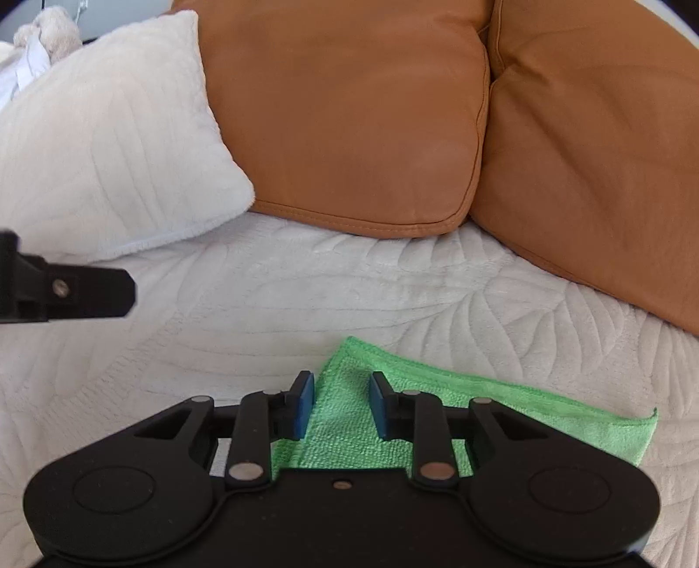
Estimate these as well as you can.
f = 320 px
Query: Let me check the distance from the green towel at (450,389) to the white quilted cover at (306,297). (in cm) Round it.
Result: about 11 cm
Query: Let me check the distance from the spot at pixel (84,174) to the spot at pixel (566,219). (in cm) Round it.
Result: about 42 cm
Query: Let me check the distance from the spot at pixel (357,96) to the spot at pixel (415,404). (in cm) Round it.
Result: about 27 cm
